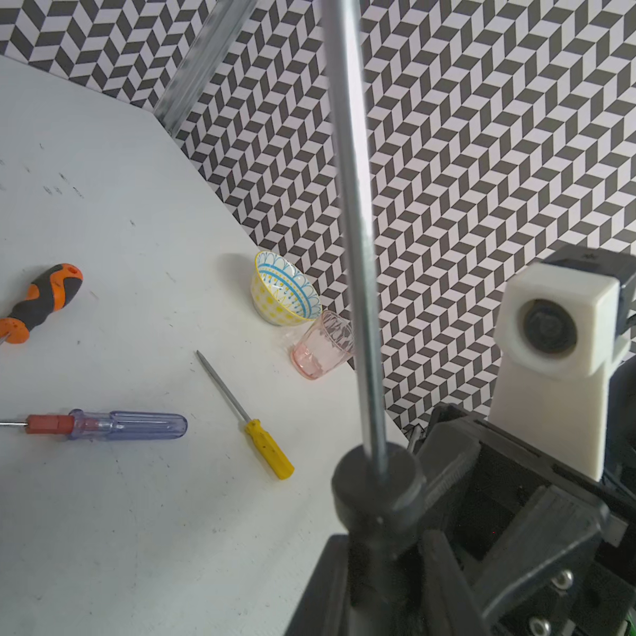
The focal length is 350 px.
Input: How far do the arm's fingertips sit from the long-shafted orange-handled screwdriver at (54, 288)?
Output: 33cm
